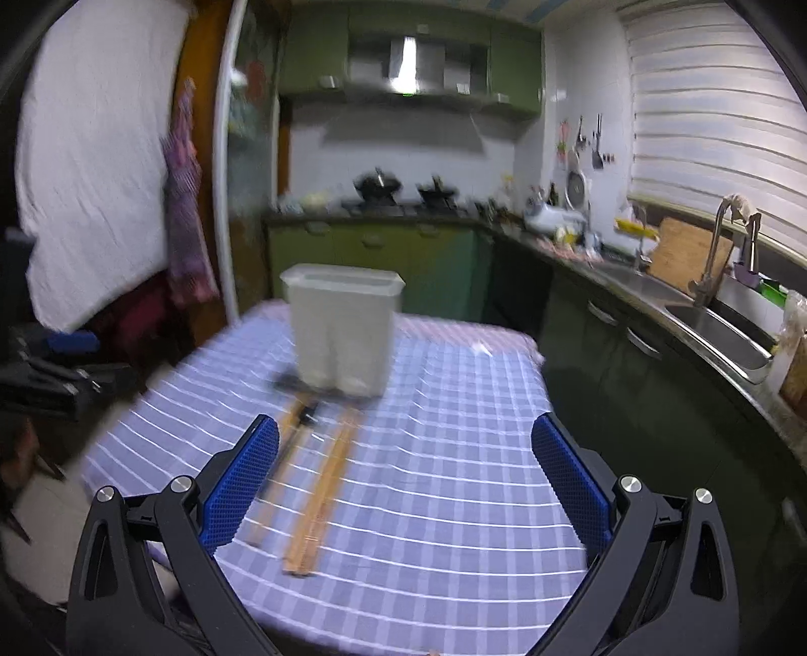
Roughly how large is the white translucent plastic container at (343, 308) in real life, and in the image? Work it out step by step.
Physical size ≈ 17.1 cm
Edges: (332, 388), (343, 267)
Size in pixels = √((343 - 332)² + (388 - 267)²) = 121 px
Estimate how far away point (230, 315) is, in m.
1.313
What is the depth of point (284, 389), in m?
0.428
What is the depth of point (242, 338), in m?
0.548
